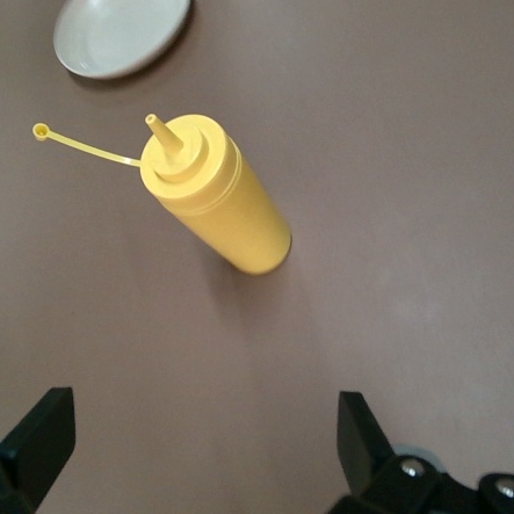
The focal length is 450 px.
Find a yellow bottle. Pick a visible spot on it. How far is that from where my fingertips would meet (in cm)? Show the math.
Where the fingertips would meet: at (209, 401), depth: about 16.4 cm
Yellow bottle: at (196, 172), depth: about 27.2 cm
Ahead = object depth - fingertip depth = 27.2 - 16.4 = 10.8 cm
Right of the fingertips: about -1.5 cm
Down from the fingertips: about -9.9 cm
Total distance = sqrt(ahead^2 + right^2 + down^2) = sqrt(10.8^2 + (-1.5)^2 + (-9.9)^2) = 14.7 cm
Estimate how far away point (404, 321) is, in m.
0.36
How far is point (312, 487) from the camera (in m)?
0.34
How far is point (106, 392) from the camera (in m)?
0.43
